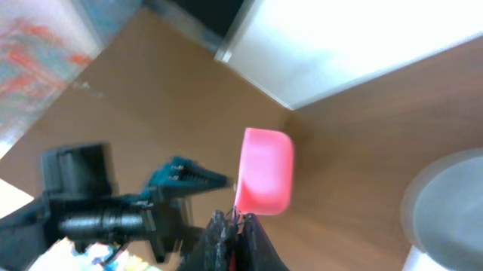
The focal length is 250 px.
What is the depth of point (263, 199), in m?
0.105
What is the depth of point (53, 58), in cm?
224.1
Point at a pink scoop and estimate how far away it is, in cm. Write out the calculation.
Position in the image: (264, 188)
Opposite edges: (260, 214), (271, 130)
Size in the image = sqrt((271 - 260)^2 + (214 - 130)^2) = 85 px
Actual size ≈ 3.9 cm
Depth = focal length * actual size / size in the image = 250 * 3.9 / 85 = 11.5 cm
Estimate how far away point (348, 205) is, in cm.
46.2
